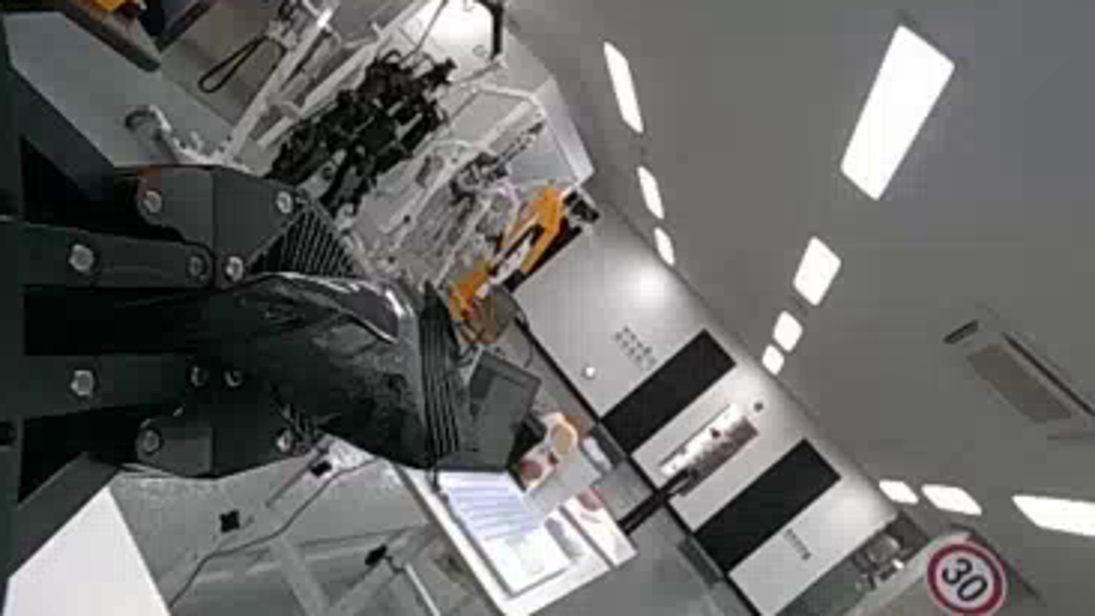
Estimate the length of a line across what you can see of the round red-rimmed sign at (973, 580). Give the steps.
True size ≈ 44.9 cm
Opposite edges: (928, 580), (1003, 580)
Size in the image = 1003 − 928 = 75 px
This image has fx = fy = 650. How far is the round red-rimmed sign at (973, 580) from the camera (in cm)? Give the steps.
Distance = focal length × true size ÷ size in the image = 650 × 44.9 ÷ 75 = 389.1 cm
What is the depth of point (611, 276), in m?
8.60
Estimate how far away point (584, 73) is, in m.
6.61
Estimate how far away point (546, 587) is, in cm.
116.3
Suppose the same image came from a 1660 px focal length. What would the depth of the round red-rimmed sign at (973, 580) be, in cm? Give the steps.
Distance = focal length × true size ÷ size in the image = 1660 × 44.9 ÷ 75 = 993.8 cm
